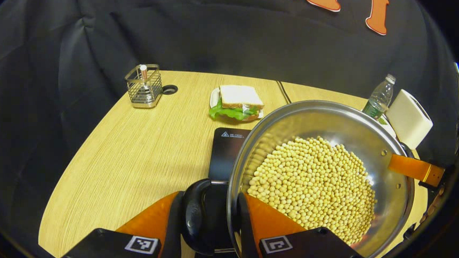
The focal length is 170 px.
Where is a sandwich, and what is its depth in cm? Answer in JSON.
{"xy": [236, 102], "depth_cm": 42.4}
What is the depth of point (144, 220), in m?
0.090
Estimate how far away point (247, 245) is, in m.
0.066
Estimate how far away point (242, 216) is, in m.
0.099
